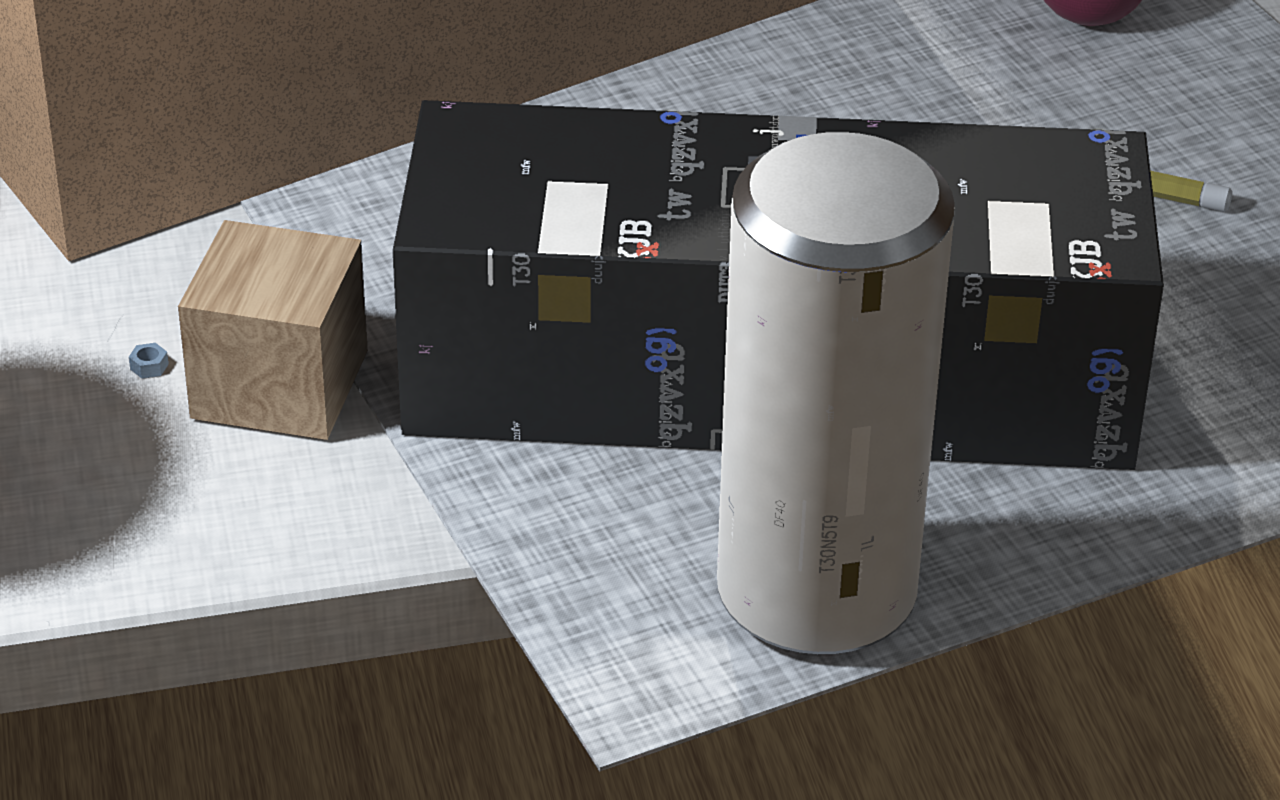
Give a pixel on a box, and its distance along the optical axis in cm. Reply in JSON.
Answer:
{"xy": [627, 278], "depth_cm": 82.5}

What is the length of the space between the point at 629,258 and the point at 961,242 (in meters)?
0.090

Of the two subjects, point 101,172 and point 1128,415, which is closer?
point 1128,415

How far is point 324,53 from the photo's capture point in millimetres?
935

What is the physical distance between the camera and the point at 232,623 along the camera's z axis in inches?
32.25

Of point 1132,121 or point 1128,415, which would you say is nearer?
point 1128,415

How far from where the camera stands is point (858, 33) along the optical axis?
102.5cm

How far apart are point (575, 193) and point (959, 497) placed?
13.5cm

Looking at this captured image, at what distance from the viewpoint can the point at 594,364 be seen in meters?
0.845

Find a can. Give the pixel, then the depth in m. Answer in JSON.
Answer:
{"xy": [830, 388], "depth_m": 0.739}

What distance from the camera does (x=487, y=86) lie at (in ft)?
3.213

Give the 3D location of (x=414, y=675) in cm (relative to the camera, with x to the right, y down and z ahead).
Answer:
(-13.8, 16.8, 188.3)

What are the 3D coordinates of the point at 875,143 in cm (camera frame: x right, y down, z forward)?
(5.7, -6.2, 74.7)

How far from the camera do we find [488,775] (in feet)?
5.972

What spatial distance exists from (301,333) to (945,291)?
0.193 m

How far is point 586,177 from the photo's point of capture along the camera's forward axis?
849 mm

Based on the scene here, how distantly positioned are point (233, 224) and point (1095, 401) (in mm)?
247

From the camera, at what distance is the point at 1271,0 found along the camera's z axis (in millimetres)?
1046

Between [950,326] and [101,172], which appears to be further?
[101,172]
